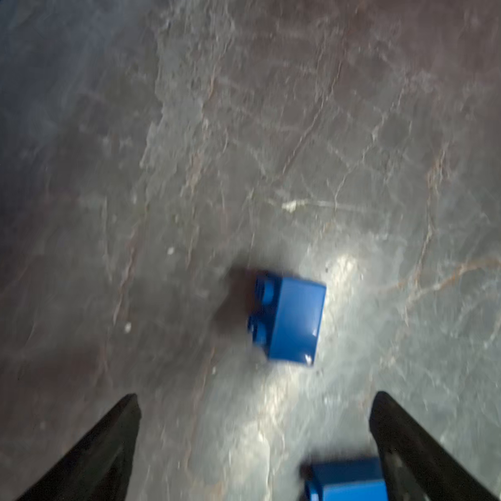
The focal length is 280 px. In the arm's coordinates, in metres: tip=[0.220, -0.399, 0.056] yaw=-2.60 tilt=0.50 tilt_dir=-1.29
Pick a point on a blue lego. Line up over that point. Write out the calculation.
Blue lego: at (284, 322)
Where the gripper would land: (239, 360)
Gap right in the image ≈ 0.015 m
Gap up in the image ≈ 0.023 m
Image right, in the arm's axes = (cos(yaw), sin(yaw)) = (cos(-2.60), sin(-2.60)) = (-0.857, -0.516)
Image up, in the arm's axes = (-sin(yaw), cos(yaw)) = (0.516, -0.857)
Move = gap right · image right + gap up · image up = 0.015 · (-0.857, -0.516) + 0.023 · (0.516, -0.857) = (-0.001, -0.027) m
Goal = tip + move = (0.220, -0.399) + (-0.001, -0.027) = (0.219, -0.426) m
Distance to move = √((-0.001)² + (-0.027)²) = 0.027 m
Lined up already (within 0.02 m)? 0.027 ≥ 0.02, so no
